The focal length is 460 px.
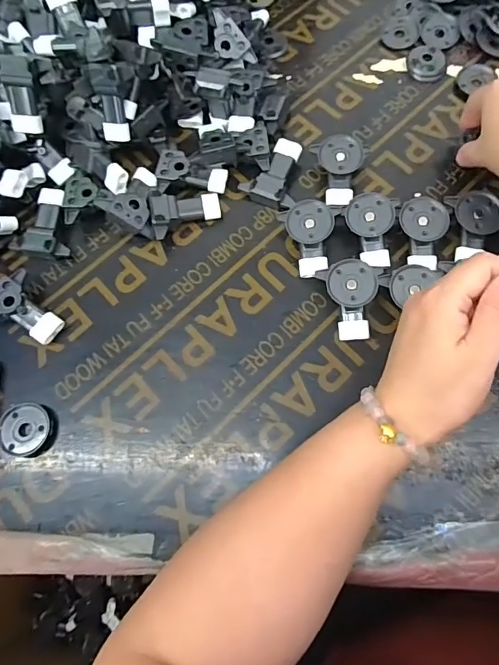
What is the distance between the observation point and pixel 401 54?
48.4 cm

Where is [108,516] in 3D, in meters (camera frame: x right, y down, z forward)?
(-0.108, 0.143, 0.375)

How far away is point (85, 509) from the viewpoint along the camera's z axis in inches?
14.93

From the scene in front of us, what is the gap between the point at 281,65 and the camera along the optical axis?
0.50 m

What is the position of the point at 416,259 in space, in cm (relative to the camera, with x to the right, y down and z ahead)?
(15.0, -6.6, 39.7)

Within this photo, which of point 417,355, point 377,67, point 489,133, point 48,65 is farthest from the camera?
point 377,67

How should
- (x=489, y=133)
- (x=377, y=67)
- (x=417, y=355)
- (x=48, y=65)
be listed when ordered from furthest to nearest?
1. (x=377, y=67)
2. (x=48, y=65)
3. (x=489, y=133)
4. (x=417, y=355)

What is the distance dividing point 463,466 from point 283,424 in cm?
14.7

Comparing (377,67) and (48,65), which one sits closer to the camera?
(48,65)

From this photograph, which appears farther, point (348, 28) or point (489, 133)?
point (348, 28)

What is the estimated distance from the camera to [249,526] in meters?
0.30

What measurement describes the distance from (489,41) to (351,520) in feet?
1.69

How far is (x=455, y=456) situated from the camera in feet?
1.18

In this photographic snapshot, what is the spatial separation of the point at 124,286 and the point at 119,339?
52 millimetres

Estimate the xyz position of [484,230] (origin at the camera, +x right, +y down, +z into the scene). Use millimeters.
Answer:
(209, -91, 388)

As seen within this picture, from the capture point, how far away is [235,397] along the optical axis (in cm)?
39.6

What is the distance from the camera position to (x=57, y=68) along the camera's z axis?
1.373 ft

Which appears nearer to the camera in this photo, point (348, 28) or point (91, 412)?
point (91, 412)

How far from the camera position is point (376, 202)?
1.318 ft

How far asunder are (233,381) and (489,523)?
0.23 metres

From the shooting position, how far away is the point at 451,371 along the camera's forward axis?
0.26 metres

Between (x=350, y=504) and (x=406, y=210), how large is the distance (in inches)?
10.14

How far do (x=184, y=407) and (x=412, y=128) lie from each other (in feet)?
1.18
